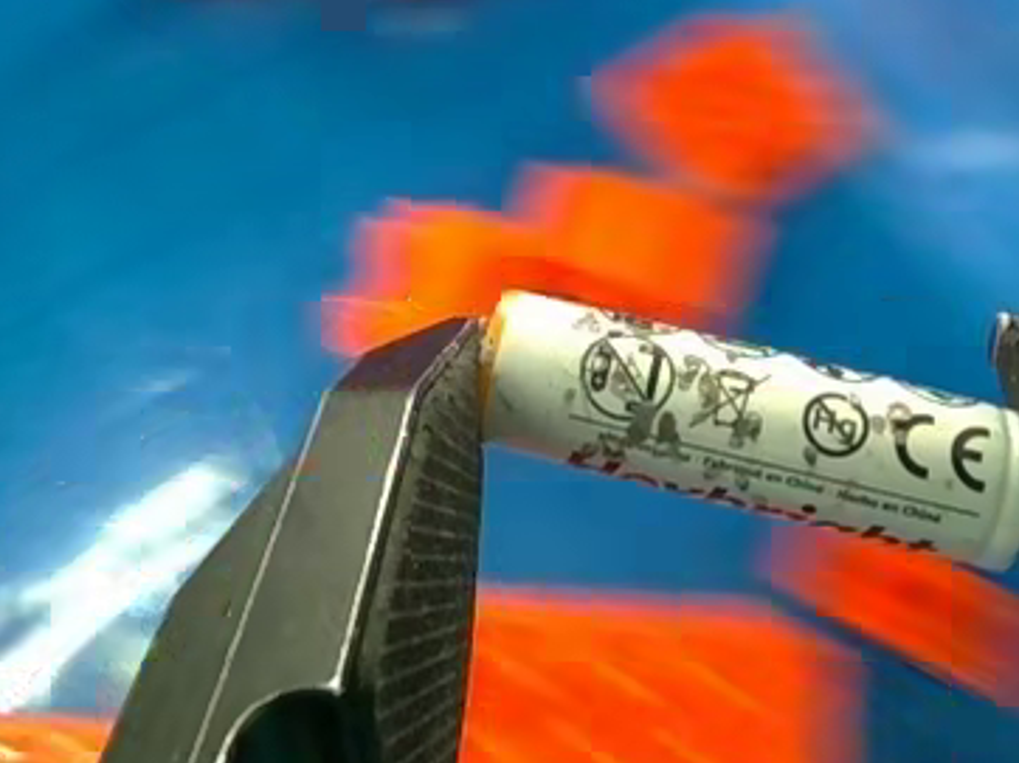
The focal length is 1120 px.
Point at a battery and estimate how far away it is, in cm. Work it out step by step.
Position in the image: (761, 426)
Opposite edges: (740, 505), (779, 353)
Size in the image = sqrt((779 - 740)^2 + (505 - 353)^2) = 157 px
Actual size ≈ 1.4 cm
Depth = focal length * actual size / size in the image = 1120 * 1.4 / 157 = 10.0 cm
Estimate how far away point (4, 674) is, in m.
0.166
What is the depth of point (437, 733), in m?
0.072
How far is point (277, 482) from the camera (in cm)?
7.2
